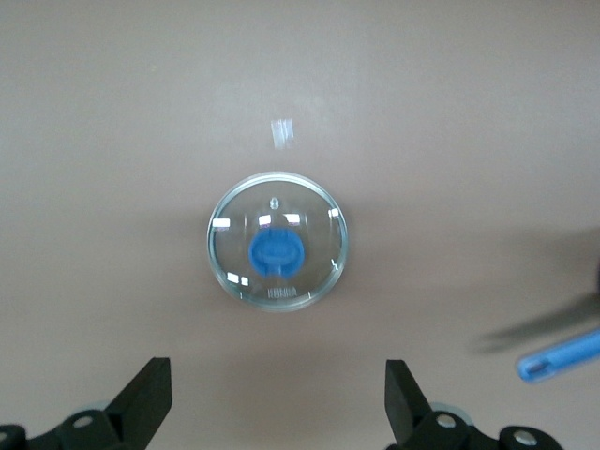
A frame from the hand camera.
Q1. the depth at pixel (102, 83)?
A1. About 0.399 m.

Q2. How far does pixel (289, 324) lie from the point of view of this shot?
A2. About 0.468 m.

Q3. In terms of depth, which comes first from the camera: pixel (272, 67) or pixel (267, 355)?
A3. Pixel (272, 67).

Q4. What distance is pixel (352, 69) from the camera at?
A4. About 0.410 m.

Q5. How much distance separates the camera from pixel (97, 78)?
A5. About 0.397 m.

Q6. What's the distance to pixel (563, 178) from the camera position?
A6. About 0.450 m.

